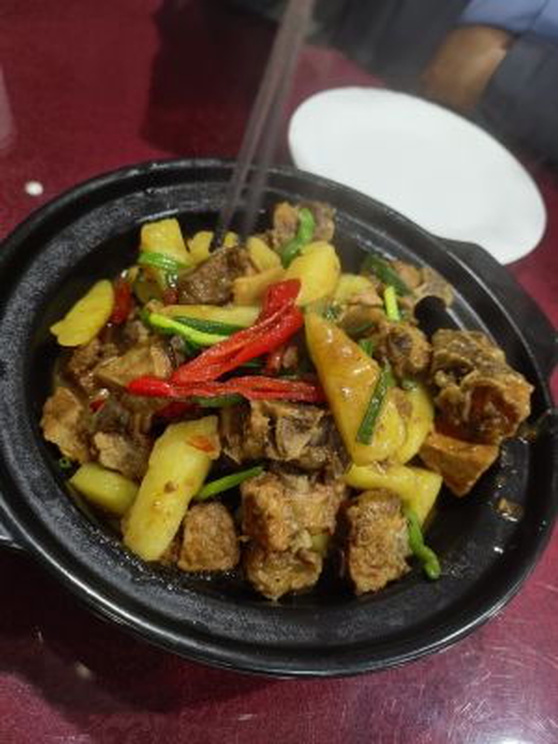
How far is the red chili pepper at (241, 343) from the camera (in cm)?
27.7
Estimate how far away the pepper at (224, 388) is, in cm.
25.9
